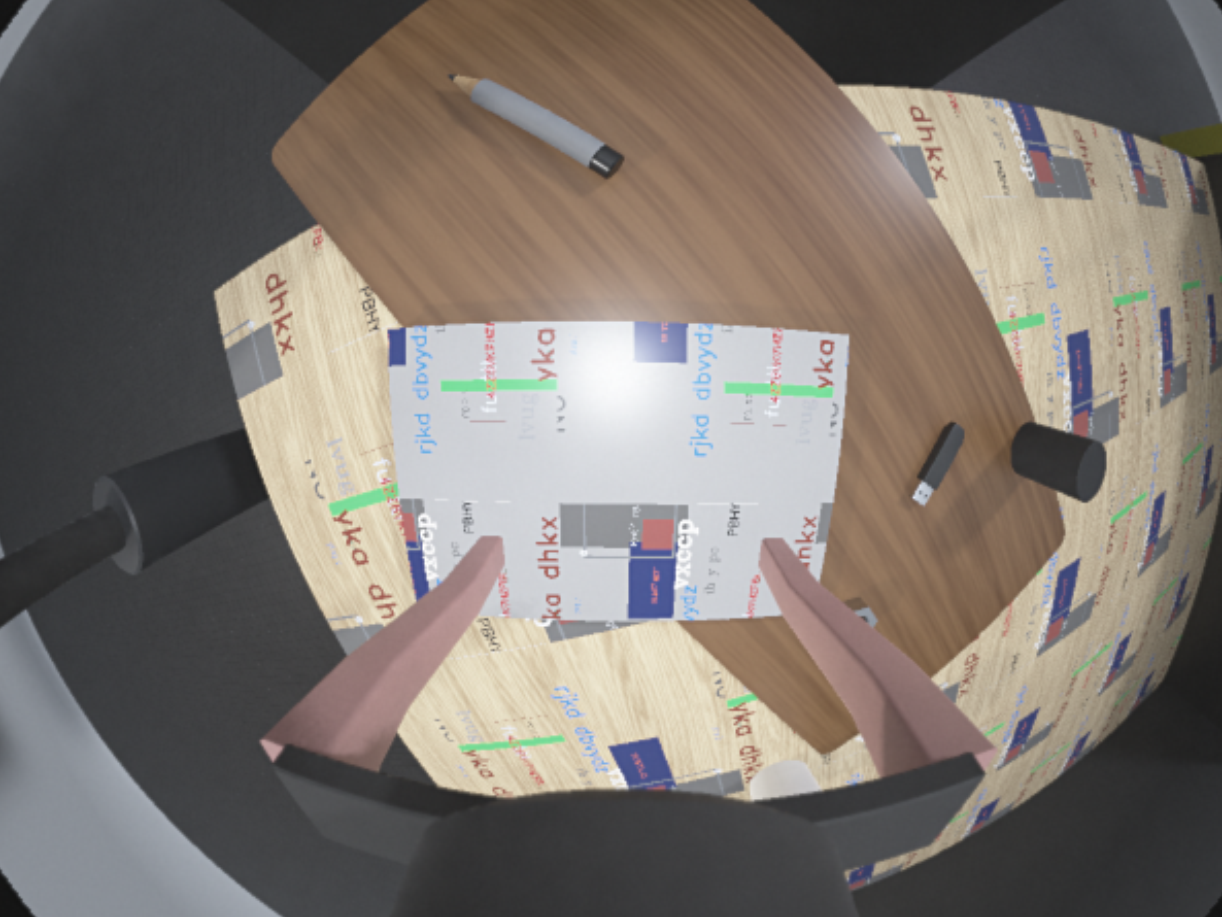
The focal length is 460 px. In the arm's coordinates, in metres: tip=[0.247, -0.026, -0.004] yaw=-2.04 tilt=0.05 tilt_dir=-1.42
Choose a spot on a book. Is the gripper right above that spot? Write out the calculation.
Book: pixel (617, 460)
Going straight down, the gripper lands at: (625, 477)
Gap right in the picture ≈ -0.005 m
Gap up in the picture ≈ 0.009 m
Picture right, in the arm's axes = (cos(yaw), sin(yaw)) = (cos(-2.04), sin(-2.04)) = (-0.452, -0.892)
Picture up, in the arm's axes = (-sin(yaw), cos(yaw)) = (0.892, -0.452)
Move = gap right · picture right + gap up · picture up = -0.005 · (-0.452, -0.892) + 0.009 · (0.892, -0.452) = (0.010, 0.000) m
Target = tip + move = (0.247, -0.026) + (0.010, 0.000) = (0.257, -0.026) m
Distance to move = √(0.010² + 0.000²) = 0.010 m
Lined up (within 0.02 m)? 0.010 < 0.02, so yes
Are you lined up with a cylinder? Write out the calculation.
Cylinder: pixel (1060, 460)
Going straight down, the gripper lands at: (625, 477)
Gap right in the picture ≈ 0.259 m
Gap up in the picture ≈ 0.015 m
Picture right, in the arm's axes = (cos(yaw), sin(yaw)) = (cos(-2.04), sin(-2.04)) = (-0.452, -0.892)
Picture up, in the arm's axes = (-sin(yaw), cos(yaw)) = (0.892, -0.452)
Move = gap right · picture right + gap up · picture up = 0.259 · (-0.452, -0.892) + 0.015 · (0.892, -0.452) = (-0.104, -0.238) m
Target = tip + move = (0.247, -0.026) + (-0.104, -0.238) = (0.143, -0.264) m
Distance to move = √((-0.104)² + (-0.238)²) = 0.260 m
Lined up (within 0.02 m)? 0.260 ≥ 0.02, so no
